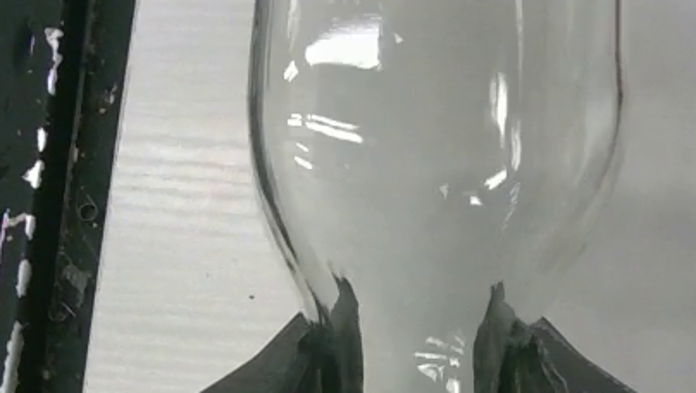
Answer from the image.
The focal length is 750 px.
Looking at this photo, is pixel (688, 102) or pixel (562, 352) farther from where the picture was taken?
Pixel (688, 102).
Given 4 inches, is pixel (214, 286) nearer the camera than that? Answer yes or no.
no
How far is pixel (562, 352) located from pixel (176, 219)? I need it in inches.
Just about 6.6 inches.
